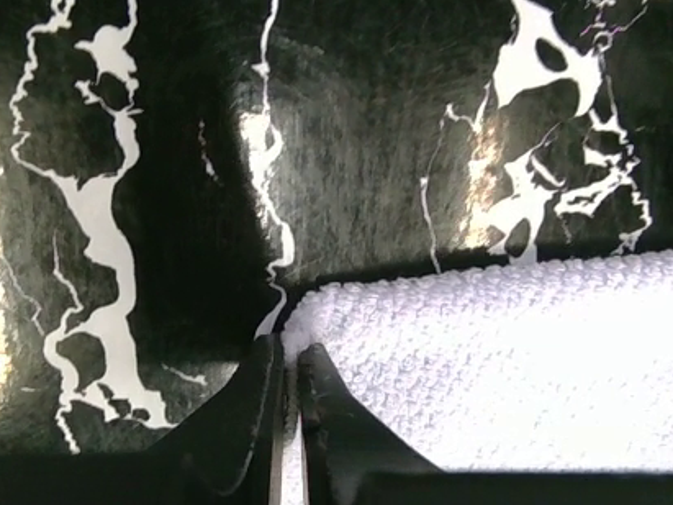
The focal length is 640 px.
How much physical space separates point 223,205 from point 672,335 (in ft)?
0.420

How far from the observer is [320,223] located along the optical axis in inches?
5.65

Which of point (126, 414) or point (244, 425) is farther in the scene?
point (126, 414)

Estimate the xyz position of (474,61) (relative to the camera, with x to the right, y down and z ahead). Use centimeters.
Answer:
(2.9, -4.1, 14.0)

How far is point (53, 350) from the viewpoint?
5.34 inches

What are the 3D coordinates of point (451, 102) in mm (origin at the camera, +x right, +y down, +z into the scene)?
(25, -33, 142)

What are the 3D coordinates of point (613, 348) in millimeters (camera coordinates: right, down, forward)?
(74, 26, 175)

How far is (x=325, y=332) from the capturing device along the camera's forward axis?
14.8 centimetres

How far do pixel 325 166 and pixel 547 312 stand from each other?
0.232ft

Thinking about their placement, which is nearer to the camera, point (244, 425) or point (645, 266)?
point (244, 425)

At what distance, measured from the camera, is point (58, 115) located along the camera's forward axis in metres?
0.120

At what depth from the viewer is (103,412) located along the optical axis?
14.5cm

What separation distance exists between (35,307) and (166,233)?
32 mm

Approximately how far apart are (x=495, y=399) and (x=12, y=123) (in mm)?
132

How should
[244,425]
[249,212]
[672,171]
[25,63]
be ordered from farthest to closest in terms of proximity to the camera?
[672,171] > [249,212] > [25,63] > [244,425]

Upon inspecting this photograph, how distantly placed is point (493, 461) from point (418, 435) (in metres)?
0.100

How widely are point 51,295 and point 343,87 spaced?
75 mm

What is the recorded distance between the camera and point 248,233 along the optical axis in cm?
13.9

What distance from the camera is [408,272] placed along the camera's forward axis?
15.5 cm

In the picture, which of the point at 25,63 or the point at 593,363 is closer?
the point at 25,63

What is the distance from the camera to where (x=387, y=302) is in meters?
0.152

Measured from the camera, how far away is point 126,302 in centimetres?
13.7

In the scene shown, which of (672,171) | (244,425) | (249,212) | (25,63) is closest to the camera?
(244,425)
